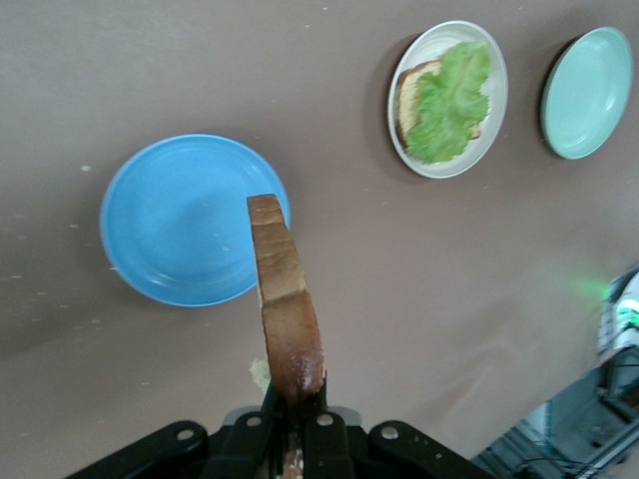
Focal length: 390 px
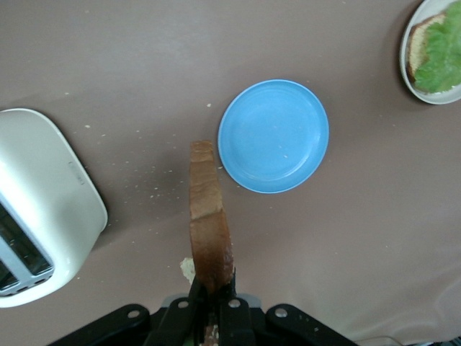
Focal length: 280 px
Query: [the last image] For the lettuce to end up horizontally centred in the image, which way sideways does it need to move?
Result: left
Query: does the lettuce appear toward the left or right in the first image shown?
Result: right
